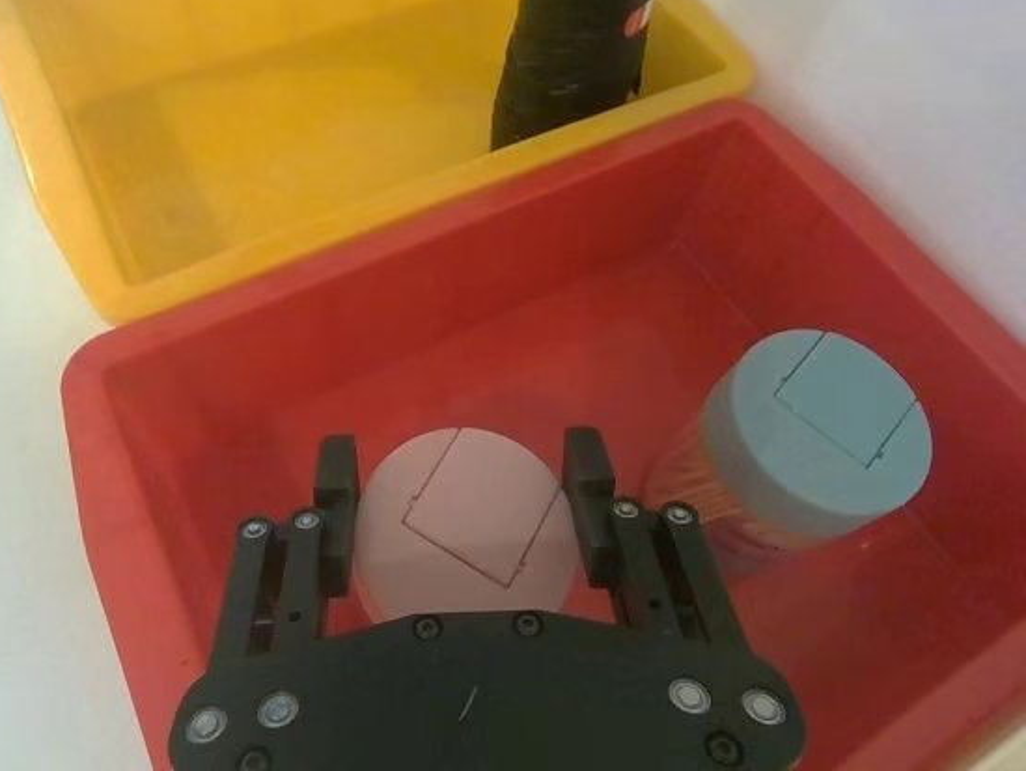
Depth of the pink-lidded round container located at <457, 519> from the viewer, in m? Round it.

0.16

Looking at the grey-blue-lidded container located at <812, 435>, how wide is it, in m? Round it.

0.05

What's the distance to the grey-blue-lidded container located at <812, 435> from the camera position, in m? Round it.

0.17

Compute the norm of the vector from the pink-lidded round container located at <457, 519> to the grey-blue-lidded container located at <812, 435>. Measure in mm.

87

